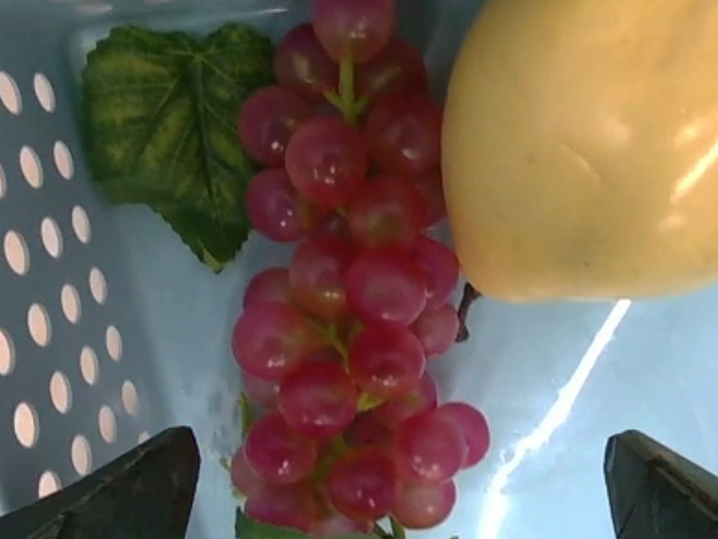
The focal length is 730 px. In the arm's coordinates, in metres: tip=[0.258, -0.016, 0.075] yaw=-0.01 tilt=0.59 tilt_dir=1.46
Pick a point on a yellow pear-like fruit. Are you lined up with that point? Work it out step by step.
Yellow pear-like fruit: at (654, 82)
Going straight down, the gripper lands at: (397, 413)
Gap right in the picture ≈ 0.041 m
Gap up in the picture ≈ 0.069 m
Picture right, in the arm's axes = (cos(yaw), sin(yaw)) = (cos(-0.01), sin(-0.01)) = (1.000, -0.010)
Picture up, in the arm's axes = (-sin(yaw), cos(yaw)) = (0.010, 1.000)
Move = gap right × picture right + gap up × picture up = 0.041 × (1.000, -0.010) + 0.069 × (0.010, 1.000) = (0.042, 0.069) m
Goal = tip + move = (0.258, -0.016) + (0.042, 0.069) = (0.300, 0.053) m
Length of the move = √(0.042² + 0.069²) = 0.081 m
Lined up (within 0.02 m)? 0.081 ≥ 0.02, so no
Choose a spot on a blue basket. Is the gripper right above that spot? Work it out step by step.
Blue basket: at (69, 328)
Going straight down, the gripper lands at: (397, 413)
Gap right in the picture ≈ -0.070 m
Gap up in the picture ≈ 0.023 m
Picture right, in the arm's axes = (cos(yaw), sin(yaw)) = (cos(-0.01), sin(-0.01)) = (1.000, -0.010)
Picture up, in the arm's axes = (-sin(yaw), cos(yaw)) = (0.010, 1.000)
Move = gap right × picture right + gap up × picture up = -0.070 × (1.000, -0.010) + 0.023 × (0.010, 1.000) = (-0.070, 0.024) m
Goal = tip + move = (0.258, -0.016) + (-0.070, 0.024) = (0.188, 0.008) m
Length of the move = √((-0.070)² + 0.024²) = 0.074 m
Lined up (within 0.02 m)? 0.074 ≥ 0.02, so no
